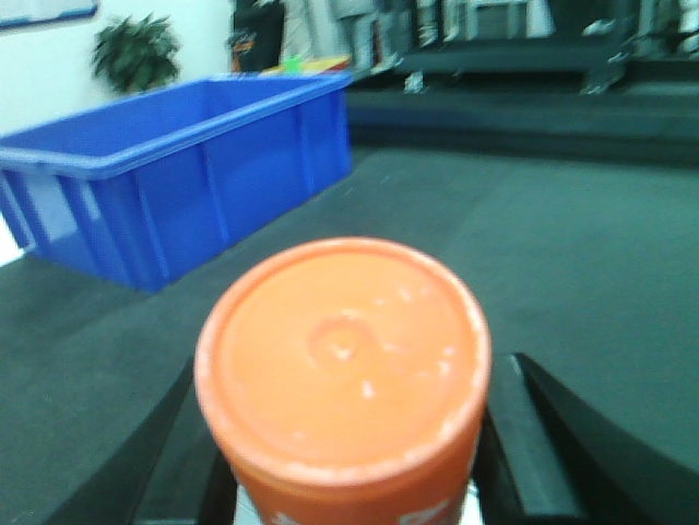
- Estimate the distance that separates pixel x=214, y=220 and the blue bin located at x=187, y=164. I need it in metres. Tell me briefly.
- It comes to 0.091 m.
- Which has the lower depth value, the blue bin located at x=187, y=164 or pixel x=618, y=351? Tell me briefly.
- Pixel x=618, y=351, by the look of it.
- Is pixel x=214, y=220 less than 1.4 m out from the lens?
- Yep.
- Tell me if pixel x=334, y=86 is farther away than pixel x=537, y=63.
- Nope.
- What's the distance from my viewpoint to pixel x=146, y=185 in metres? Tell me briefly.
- Around 0.632 m.
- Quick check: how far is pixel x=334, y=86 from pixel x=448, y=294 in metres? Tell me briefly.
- Estimated: 0.857 m.
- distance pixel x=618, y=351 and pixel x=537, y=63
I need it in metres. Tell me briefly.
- approx 1.323 m
